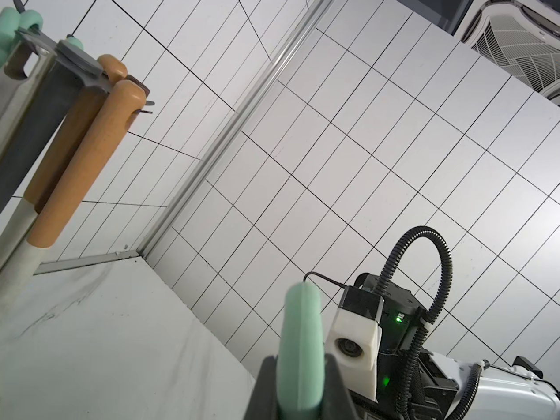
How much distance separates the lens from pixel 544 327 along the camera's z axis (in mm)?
633

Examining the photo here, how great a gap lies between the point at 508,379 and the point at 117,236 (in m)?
0.812

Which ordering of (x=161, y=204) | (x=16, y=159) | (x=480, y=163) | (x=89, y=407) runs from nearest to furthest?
(x=16, y=159), (x=89, y=407), (x=480, y=163), (x=161, y=204)

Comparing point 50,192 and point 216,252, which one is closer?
point 50,192

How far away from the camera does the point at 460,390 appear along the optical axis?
343mm

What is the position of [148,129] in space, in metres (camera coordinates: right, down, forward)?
(-0.266, -0.155, 0.612)

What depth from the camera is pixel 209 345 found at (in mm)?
724

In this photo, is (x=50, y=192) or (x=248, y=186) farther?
(x=248, y=186)

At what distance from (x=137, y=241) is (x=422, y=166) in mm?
777

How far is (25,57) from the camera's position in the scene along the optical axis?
157 millimetres

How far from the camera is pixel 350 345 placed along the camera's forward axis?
216 mm

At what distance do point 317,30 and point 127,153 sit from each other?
55.8cm

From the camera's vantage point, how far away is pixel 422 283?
69.6cm

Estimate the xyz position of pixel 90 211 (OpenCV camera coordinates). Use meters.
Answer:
(-0.394, 0.002, 0.633)

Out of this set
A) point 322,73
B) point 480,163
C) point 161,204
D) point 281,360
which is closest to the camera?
point 281,360

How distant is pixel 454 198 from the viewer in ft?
2.243

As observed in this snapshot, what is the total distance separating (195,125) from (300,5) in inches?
15.59

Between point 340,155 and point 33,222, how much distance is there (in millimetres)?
646

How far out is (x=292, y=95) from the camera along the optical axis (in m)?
0.788

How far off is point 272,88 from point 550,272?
0.769 metres

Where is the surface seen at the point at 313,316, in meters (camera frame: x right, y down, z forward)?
(0.009, 0.028, 0.083)

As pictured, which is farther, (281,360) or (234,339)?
(234,339)

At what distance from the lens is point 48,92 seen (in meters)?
0.191
